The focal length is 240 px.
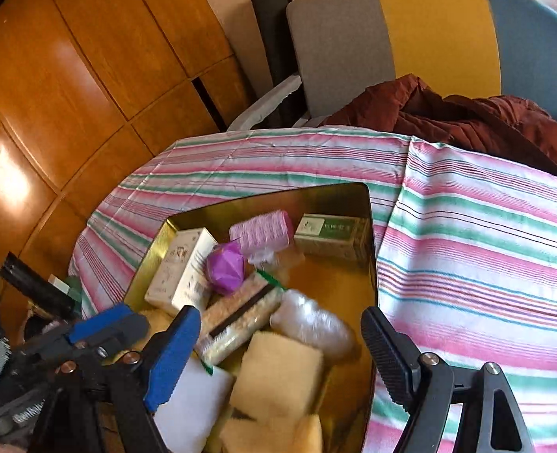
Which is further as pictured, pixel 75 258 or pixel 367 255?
pixel 75 258

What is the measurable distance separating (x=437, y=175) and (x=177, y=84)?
1094mm

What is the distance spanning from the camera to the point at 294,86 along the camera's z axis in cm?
81.9

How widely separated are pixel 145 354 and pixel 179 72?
1.20 metres

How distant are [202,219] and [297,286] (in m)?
0.16

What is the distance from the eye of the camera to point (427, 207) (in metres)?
0.24

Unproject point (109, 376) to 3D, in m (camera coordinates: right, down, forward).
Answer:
(-0.059, 0.051, 0.057)

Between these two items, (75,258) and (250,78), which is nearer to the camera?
(75,258)

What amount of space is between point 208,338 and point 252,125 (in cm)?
64.1

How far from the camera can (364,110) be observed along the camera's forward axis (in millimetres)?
436

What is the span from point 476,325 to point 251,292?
8.21 inches

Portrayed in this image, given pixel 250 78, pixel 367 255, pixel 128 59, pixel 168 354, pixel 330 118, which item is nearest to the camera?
pixel 168 354

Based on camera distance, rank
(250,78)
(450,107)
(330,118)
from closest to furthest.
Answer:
1. (450,107)
2. (330,118)
3. (250,78)

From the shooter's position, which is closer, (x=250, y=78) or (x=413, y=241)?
(x=413, y=241)

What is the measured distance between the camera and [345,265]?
226 mm

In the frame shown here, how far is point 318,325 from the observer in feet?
0.53

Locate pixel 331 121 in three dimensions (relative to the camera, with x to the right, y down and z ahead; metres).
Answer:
(0.116, -0.231, 0.488)

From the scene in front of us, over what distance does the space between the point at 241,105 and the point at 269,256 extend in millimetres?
1235

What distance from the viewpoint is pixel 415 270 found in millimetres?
201

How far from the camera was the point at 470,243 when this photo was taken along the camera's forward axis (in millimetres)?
186

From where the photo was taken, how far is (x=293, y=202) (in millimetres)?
259

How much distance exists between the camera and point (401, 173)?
27.8 centimetres

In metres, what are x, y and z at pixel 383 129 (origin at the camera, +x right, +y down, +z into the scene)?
(0.201, -0.189, 0.411)
